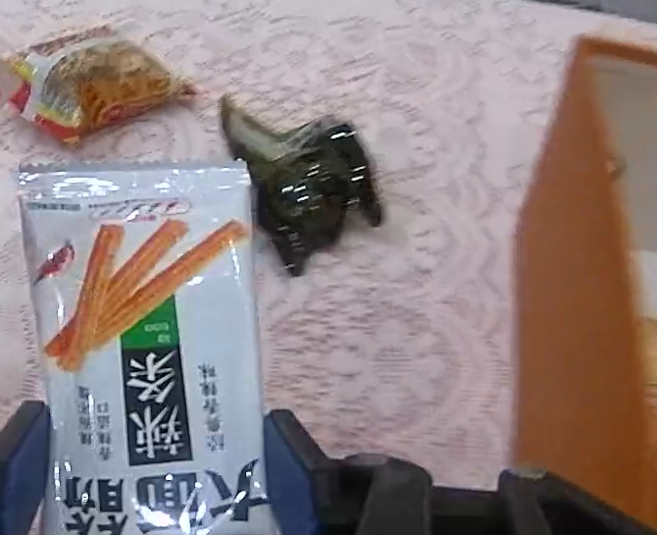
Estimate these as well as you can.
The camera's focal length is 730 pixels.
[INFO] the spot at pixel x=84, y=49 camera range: 0.363 m
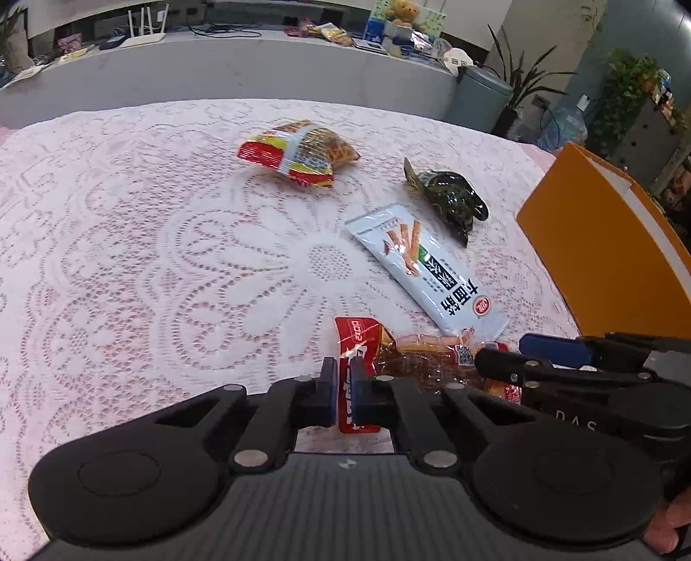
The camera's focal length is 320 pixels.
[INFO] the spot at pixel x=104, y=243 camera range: 0.186 m
